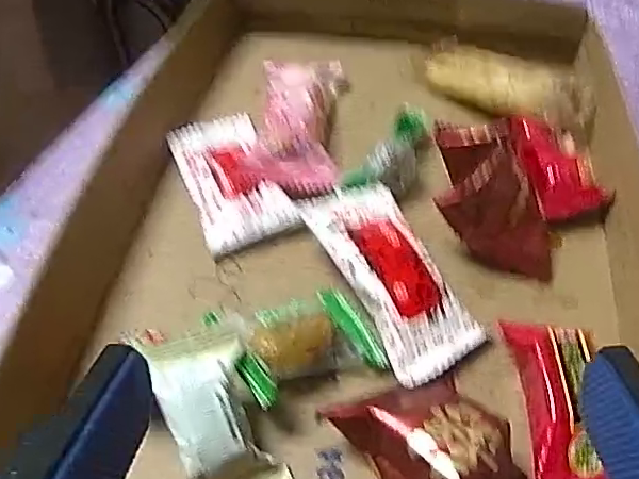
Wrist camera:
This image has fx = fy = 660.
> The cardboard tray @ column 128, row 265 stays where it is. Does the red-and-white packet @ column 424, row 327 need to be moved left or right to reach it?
Left.
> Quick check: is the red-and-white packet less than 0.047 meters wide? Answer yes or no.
Yes.
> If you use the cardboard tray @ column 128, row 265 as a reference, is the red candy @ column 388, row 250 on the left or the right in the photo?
Right.
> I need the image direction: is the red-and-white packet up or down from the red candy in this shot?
Down.
